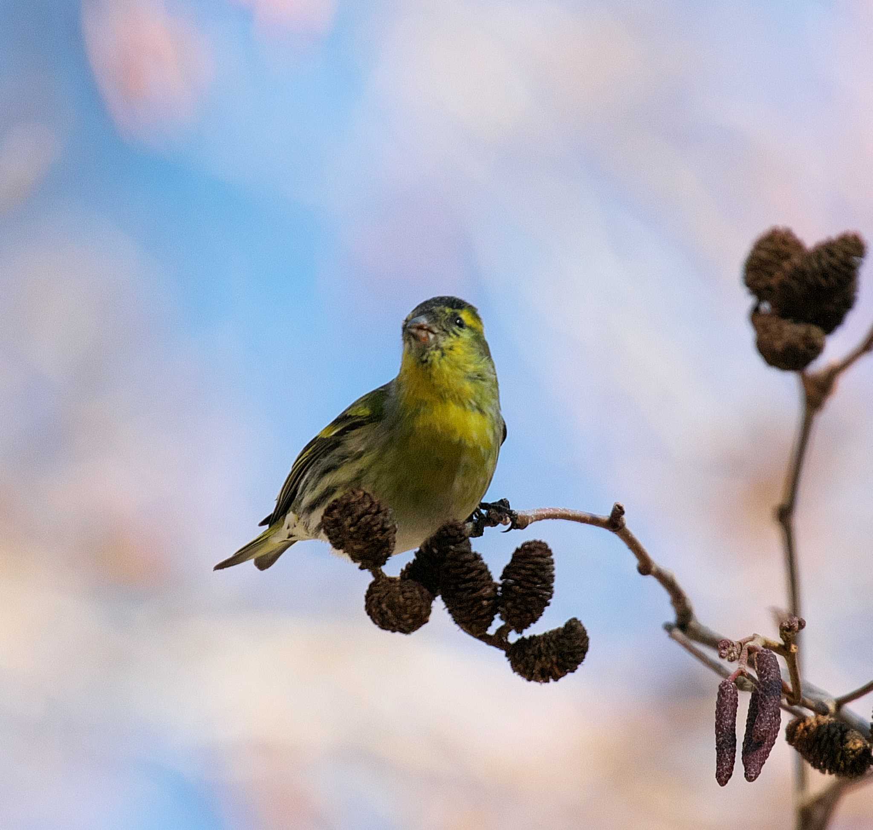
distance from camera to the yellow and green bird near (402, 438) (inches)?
17.2 inches.

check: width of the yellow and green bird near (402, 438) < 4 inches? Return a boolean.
True

